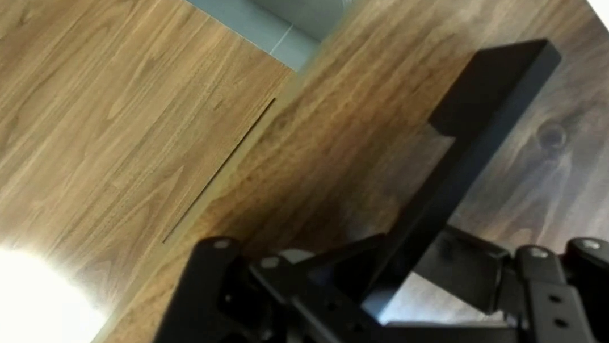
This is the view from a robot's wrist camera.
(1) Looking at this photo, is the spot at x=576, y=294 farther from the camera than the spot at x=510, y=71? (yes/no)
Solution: no
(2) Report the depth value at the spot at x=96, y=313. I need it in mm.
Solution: roughly 518 mm
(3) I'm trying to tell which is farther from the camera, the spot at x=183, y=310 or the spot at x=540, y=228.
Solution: the spot at x=540, y=228
